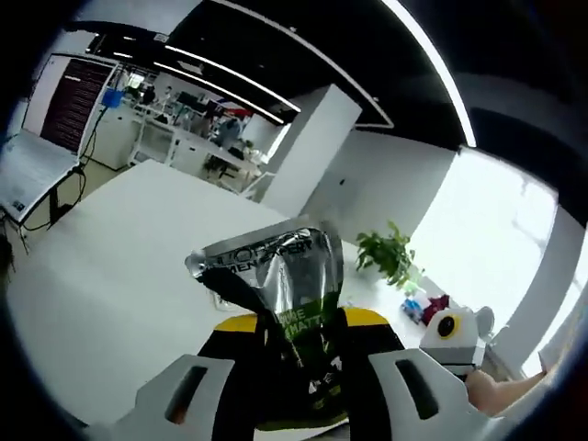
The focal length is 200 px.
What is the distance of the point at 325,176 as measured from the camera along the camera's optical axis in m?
3.945

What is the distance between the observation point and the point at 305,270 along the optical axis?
0.318 ft

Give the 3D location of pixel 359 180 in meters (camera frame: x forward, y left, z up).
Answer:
(3.268, -1.088, 0.691)

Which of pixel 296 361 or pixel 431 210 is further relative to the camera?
pixel 431 210

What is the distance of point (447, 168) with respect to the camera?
2.079m

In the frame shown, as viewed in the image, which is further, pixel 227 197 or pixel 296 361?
pixel 227 197

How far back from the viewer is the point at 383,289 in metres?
1.039

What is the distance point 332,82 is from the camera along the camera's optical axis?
271.9cm

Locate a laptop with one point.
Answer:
[32, 175]

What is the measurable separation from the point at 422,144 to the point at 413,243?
5.262 ft

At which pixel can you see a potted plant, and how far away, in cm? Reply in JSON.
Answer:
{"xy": [387, 257], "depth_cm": 94.1}

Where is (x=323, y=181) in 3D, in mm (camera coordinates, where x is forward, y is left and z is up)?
(3951, -534, 791)

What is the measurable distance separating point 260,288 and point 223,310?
34.7 cm

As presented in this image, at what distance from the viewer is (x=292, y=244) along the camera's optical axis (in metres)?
0.101

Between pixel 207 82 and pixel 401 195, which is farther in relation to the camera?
pixel 207 82

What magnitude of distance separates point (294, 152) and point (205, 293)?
2.718 m

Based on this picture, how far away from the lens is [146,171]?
68.7 cm

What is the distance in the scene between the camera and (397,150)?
9.323ft

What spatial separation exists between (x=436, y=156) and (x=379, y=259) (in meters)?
2.384
